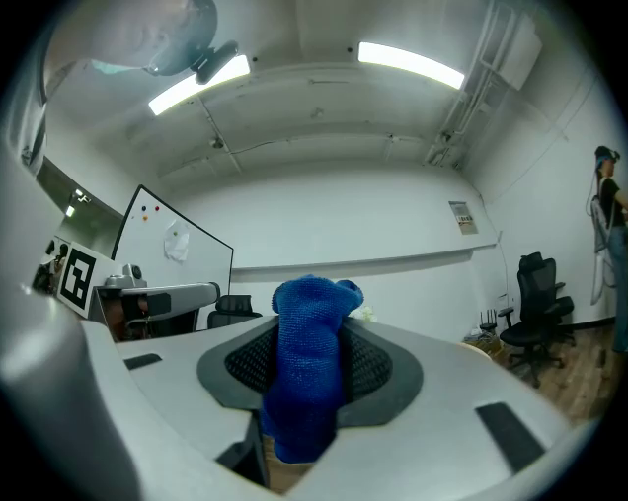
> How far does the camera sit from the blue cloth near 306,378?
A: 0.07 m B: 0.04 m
A
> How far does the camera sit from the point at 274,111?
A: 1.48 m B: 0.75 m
A
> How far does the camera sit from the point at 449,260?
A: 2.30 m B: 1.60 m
B
